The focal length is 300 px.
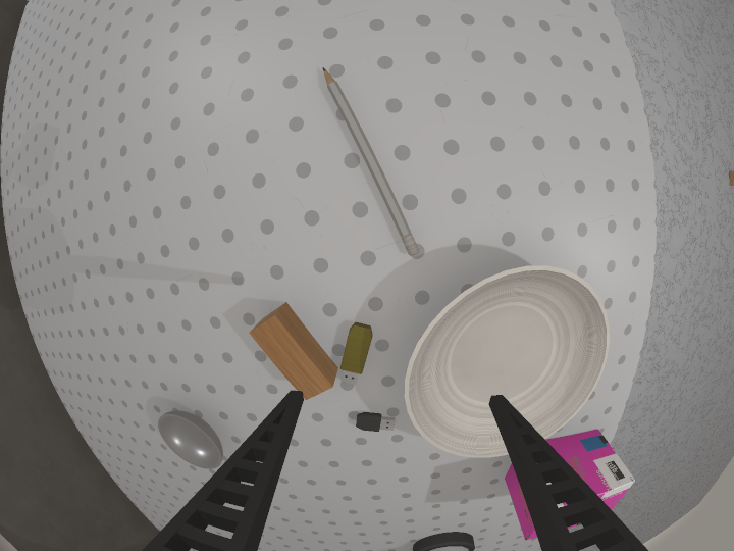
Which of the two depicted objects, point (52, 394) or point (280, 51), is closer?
point (280, 51)

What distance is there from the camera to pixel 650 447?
1.027m

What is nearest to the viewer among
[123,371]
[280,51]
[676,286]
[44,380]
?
[280,51]

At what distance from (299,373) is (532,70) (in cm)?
28.0

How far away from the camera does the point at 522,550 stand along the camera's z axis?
320 mm

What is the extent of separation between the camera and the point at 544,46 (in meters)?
0.153

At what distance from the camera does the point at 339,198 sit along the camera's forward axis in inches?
7.68

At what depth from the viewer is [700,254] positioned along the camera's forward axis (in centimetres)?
73.7

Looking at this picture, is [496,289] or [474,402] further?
[474,402]

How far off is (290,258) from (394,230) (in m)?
0.075

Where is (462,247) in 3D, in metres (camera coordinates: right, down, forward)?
(0.065, -0.019, 0.198)

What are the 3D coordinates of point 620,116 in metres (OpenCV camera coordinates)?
(0.208, -0.130, 0.160)

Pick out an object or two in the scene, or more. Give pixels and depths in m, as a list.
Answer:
- plug (356, 352): 0.214 m
- pencil (372, 164): 0.181 m
- block (295, 351): 0.197 m
- bowl (510, 354): 0.213 m

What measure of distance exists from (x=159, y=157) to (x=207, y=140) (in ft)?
0.166

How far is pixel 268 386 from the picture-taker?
238 mm

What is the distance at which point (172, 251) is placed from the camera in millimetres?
212

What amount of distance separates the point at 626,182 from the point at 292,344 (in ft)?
0.960

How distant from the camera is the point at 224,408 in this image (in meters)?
0.250
